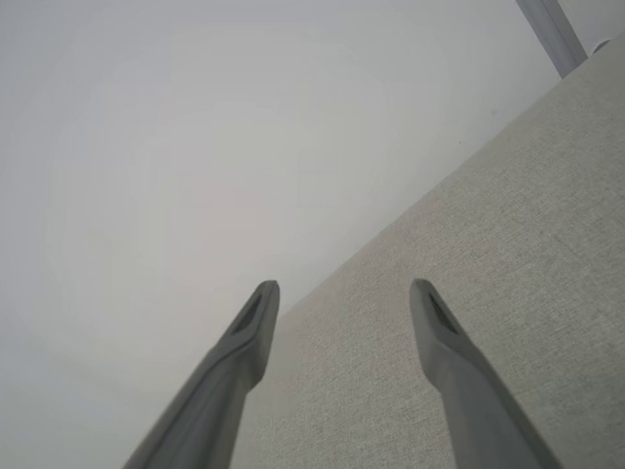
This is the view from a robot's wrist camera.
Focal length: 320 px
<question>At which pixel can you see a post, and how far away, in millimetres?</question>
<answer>column 549, row 33, 441 millimetres</answer>
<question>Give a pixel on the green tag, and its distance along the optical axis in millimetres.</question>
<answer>no green tag in this image</answer>
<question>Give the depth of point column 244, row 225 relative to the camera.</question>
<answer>606 millimetres</answer>
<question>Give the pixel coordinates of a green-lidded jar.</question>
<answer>not found</answer>
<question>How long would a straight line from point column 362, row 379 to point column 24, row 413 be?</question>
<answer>1131 millimetres</answer>
